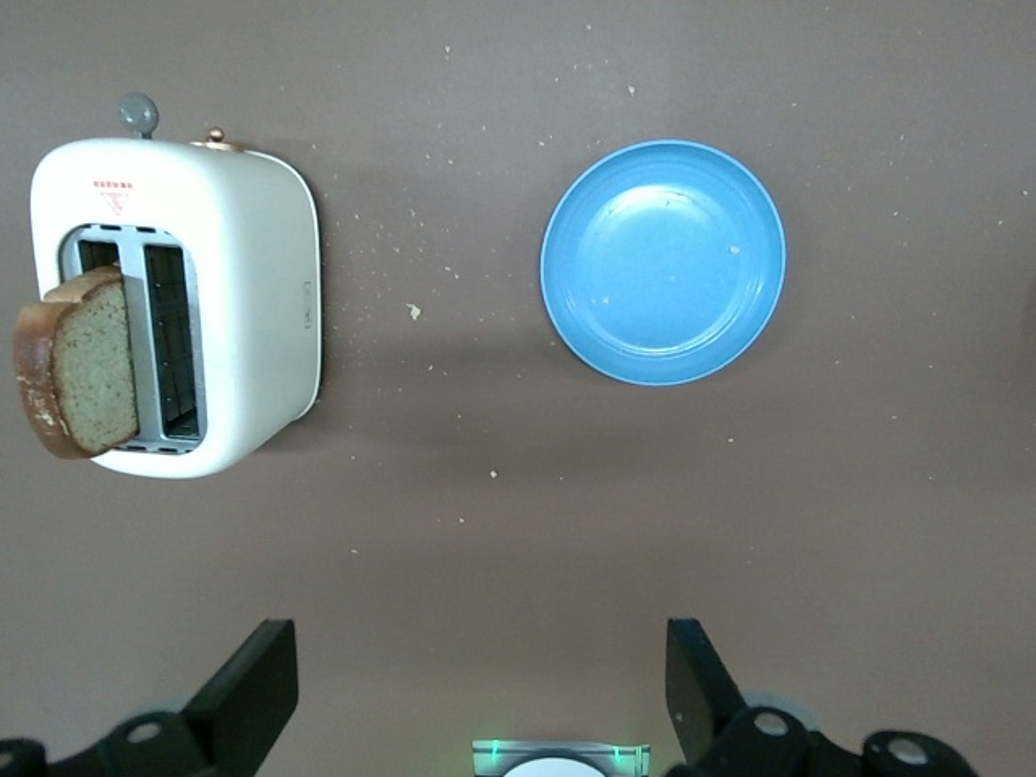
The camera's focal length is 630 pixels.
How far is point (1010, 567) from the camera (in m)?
0.603
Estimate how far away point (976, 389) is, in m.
0.555
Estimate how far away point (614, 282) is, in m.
0.532
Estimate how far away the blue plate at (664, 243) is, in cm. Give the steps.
Actual span: about 19.7 cm
Opposite edges: (662, 141), (662, 384)
Span in the image = 384 - 141 = 243 px
Distance from the camera = focal length * actual span / span in the image = 630 * 19.7 / 243 = 51.1 cm
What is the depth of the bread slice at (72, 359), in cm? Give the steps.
Actual span: about 10.2 cm
Opposite edges: (65, 284), (83, 456)
Span in the image = sqrt((83 - 65)^2 + (456 - 284)^2) = 173 px
Distance from the camera = focal length * actual span / span in the image = 630 * 10.2 / 173 = 37.1 cm
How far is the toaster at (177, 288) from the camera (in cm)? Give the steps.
Actual span: about 21.5 cm
Opposite edges: (170, 143), (187, 476)
Span in the image = sqrt((187 - 170)^2 + (476 - 143)^2) = 333 px
Distance from the camera = focal length * actual span / span in the image = 630 * 21.5 / 333 = 40.7 cm
